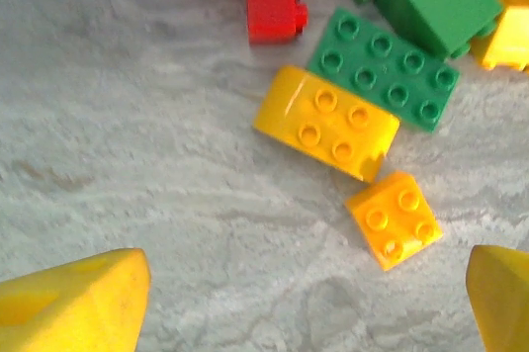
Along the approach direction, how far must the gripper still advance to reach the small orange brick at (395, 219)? 7 cm along the approach axis.
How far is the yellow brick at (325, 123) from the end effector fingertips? About 8 cm.
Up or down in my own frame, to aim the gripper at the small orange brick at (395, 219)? The gripper should go down.
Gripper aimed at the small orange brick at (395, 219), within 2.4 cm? No
